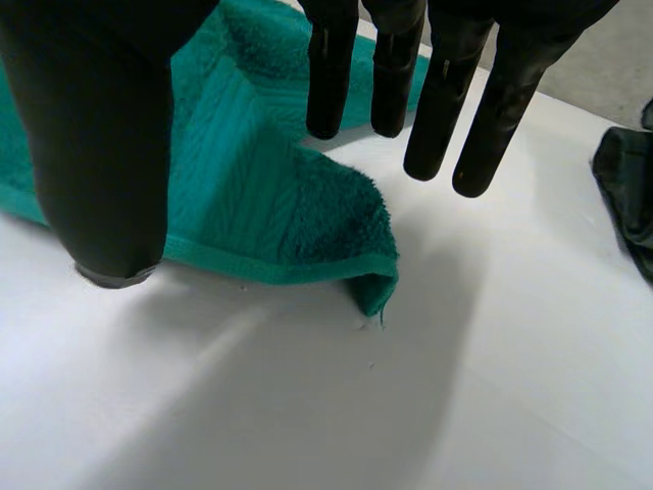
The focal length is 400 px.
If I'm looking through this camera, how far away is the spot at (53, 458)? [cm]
The distance between the lens and the spot at (53, 458) is 9.2 cm.
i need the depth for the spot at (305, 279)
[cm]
The camera sees the spot at (305, 279) at a depth of 14.7 cm.
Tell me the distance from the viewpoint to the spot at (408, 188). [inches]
From where the picture was taken, the spot at (408, 188) is about 8.9 in away.
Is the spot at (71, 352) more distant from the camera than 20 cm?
Nope
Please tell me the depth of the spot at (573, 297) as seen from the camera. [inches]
The spot at (573, 297) has a depth from the camera of 7.4 in.
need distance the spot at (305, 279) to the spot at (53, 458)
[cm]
A string stretched from the spot at (305, 279) to the spot at (53, 458) would measure 8.7 cm.
